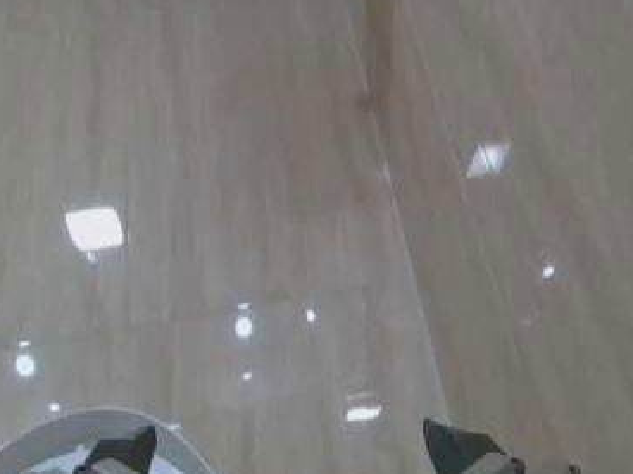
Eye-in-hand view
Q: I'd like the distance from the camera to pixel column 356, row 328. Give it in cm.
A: Roughly 90 cm.
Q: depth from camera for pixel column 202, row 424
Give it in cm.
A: Depth: 82 cm.
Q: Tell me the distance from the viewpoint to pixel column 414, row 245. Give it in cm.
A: It's roughly 92 cm from the lens.
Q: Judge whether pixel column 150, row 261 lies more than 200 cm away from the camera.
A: No
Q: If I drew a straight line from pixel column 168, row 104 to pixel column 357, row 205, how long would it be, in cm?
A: I'd say 39 cm.
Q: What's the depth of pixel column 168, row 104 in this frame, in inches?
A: Looks like 41 in.
